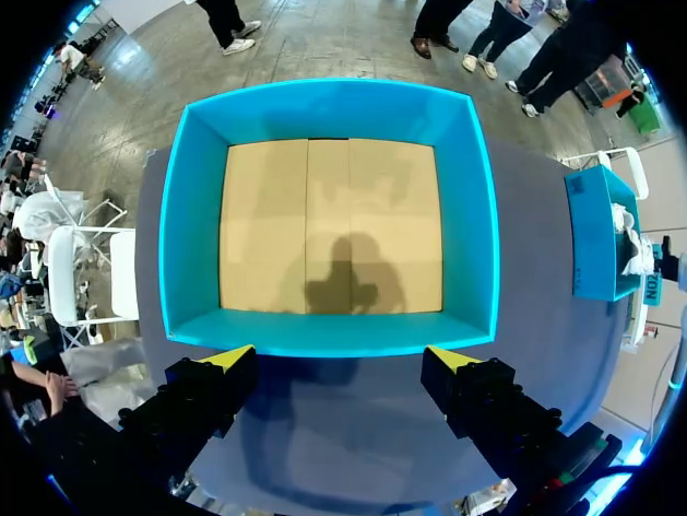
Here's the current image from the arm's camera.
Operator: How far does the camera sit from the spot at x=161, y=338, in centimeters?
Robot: 33.3 cm.
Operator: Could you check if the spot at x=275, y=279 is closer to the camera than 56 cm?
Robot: Yes.
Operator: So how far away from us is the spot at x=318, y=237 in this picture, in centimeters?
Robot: 33.9 cm.
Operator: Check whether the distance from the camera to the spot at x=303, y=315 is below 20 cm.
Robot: No.
